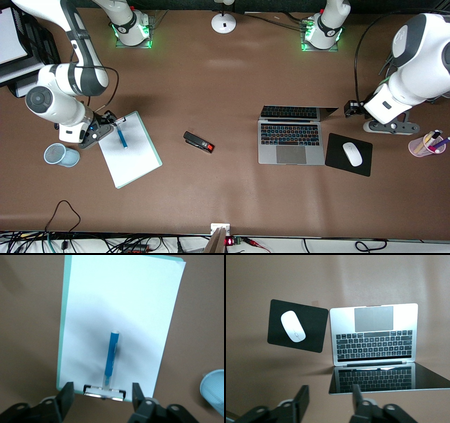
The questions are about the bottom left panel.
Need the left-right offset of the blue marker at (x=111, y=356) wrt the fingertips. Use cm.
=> Looks like 0.9 cm right.
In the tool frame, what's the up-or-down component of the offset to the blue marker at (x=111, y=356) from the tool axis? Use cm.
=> It's 1.1 cm up.
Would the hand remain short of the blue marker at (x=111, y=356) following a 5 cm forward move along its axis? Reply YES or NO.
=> YES
